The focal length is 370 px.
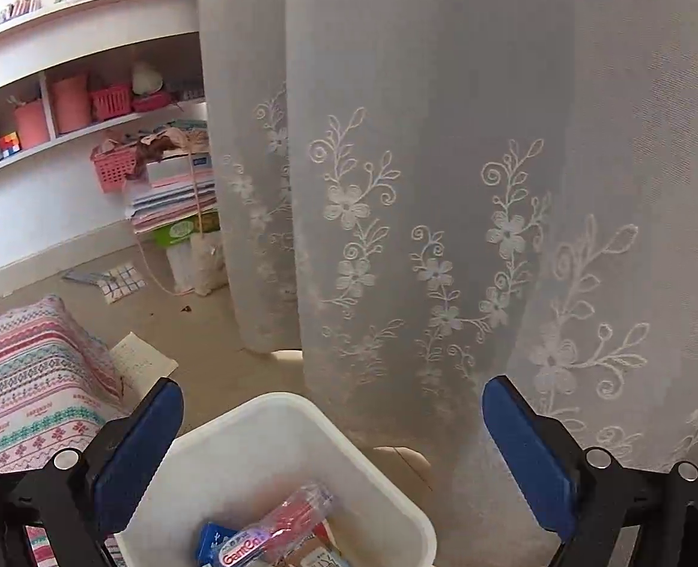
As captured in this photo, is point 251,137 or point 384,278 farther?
point 251,137

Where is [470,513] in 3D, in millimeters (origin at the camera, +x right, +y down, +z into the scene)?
(111, 206, 274)

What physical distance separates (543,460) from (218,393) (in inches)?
26.82

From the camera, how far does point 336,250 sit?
341mm

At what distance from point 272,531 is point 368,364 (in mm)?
231

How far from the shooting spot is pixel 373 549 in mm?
347

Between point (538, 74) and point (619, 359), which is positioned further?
point (538, 74)

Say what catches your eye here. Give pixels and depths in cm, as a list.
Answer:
- blue carton (215, 542): 33.1 cm
- bottle (275, 530): 35.0 cm

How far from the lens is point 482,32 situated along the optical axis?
0.678ft

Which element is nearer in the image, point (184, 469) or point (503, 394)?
point (503, 394)

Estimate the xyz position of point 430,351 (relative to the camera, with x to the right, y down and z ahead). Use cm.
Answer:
(9.1, 7.5, 40.0)

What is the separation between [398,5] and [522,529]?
1.351 ft

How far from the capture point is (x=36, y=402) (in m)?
0.302

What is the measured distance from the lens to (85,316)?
32.07 inches

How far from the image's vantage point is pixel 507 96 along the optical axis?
0.746ft

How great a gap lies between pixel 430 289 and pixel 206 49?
17.30 inches

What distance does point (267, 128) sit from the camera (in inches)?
18.32

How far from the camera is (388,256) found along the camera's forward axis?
1.103 feet
